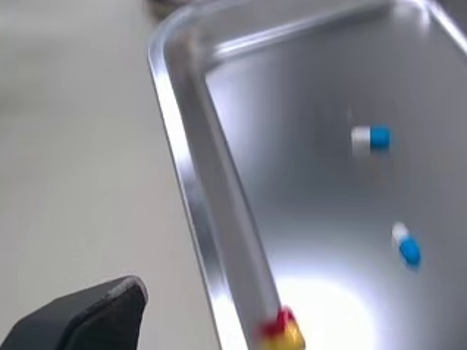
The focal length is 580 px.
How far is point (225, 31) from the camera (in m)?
0.367
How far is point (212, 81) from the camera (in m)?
0.362
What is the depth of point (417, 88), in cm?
33.8
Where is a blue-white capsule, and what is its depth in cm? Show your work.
Position in the image: (369, 140)
Edge pixels: (351, 139), (389, 139)
Size in the image = 389 - 351 = 38 px
Physical size ≈ 2.1 cm
Depth = focal length × physical size / size in the image = 580 × 2.1 / 38 = 32.1 cm
